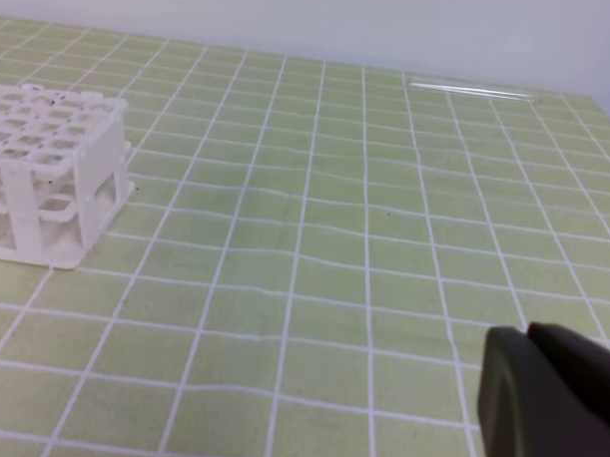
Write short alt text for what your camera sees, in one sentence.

A green surface with a pale grid, with a white rack on the left, a thin pale rod at the far side and part of a dark gripper in the lower right corner.

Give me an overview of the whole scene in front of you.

I'm looking across a mostly empty green surface marked with a pale grid. A white rack with openings in its top stands at the left, and a thin, pale rod-like object lies near the far edge on the right. Part of my dark gripper shows in the bottom right corner.

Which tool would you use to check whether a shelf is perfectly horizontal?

A spirit level

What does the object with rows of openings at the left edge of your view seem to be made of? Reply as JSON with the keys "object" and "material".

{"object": "white rack", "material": "plastic"}

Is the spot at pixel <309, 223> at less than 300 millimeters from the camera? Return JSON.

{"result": false}

